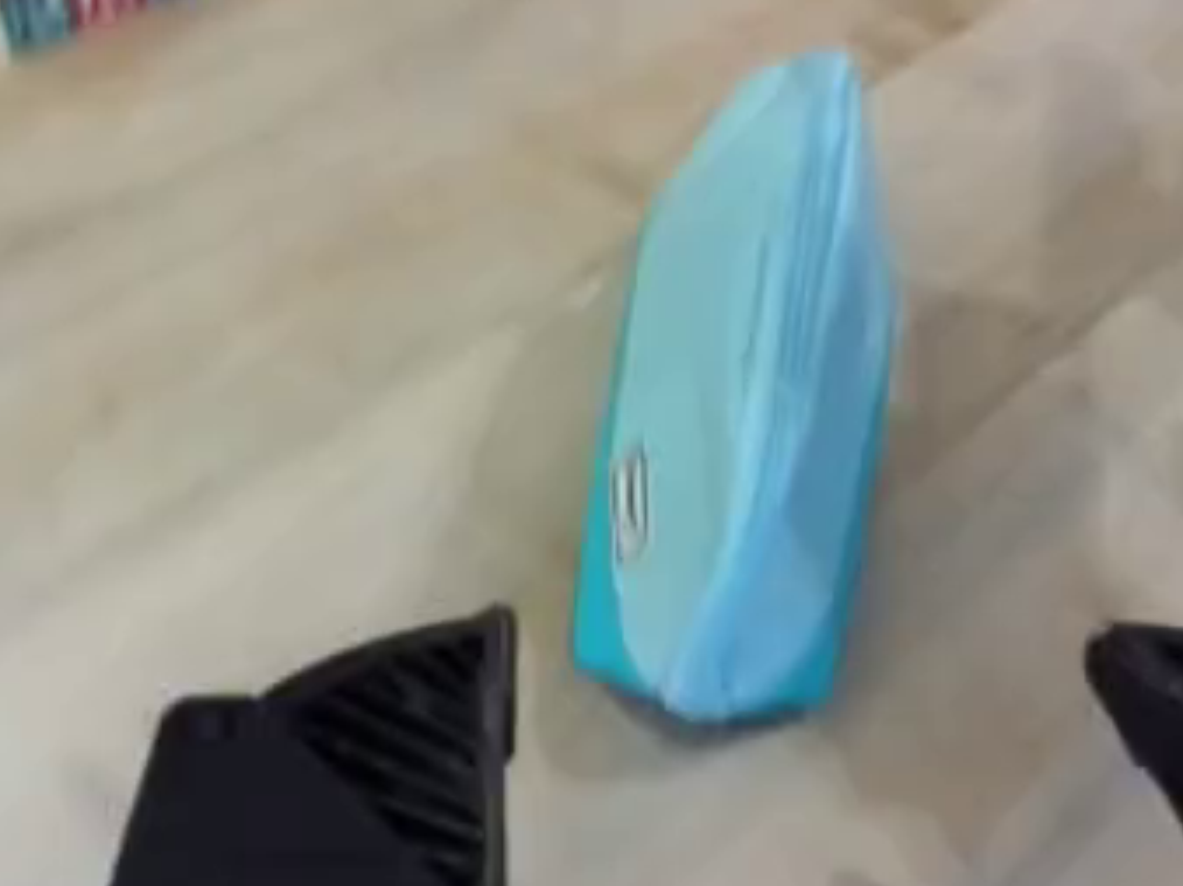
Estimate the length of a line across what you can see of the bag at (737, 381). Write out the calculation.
True size ≈ 7.6 cm
Edge pixels: (617, 361), (883, 407)
Size in the image = √((883 − 617)² + (407 − 361)²) = 270 px
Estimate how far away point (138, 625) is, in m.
0.369
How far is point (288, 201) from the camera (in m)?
0.462
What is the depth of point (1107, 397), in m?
0.451
